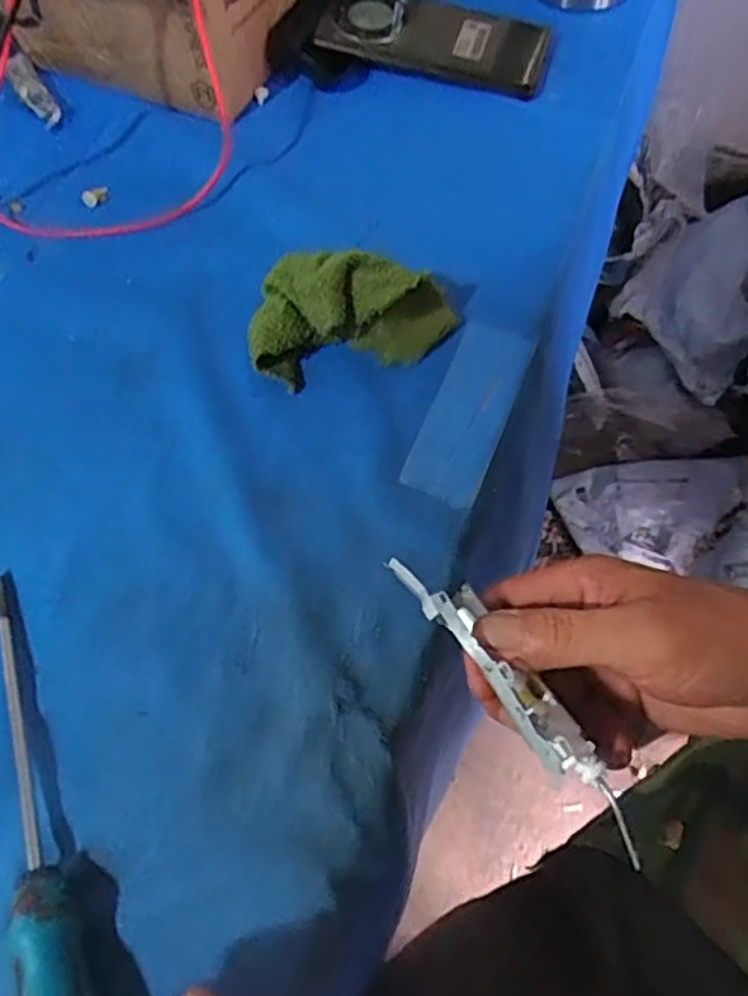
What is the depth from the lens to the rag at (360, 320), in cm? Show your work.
Edges: (248, 349), (447, 298)
True span parallel to the image plane ≈ 11.4 cm
Span in pixels = √((447 - 248)² + (349 - 298)²) = 205 px
Focal length ≈ 730 px
Distance = focal length · true span / span in pixels = 730 · 11.4 / 205 = 40.6 cm
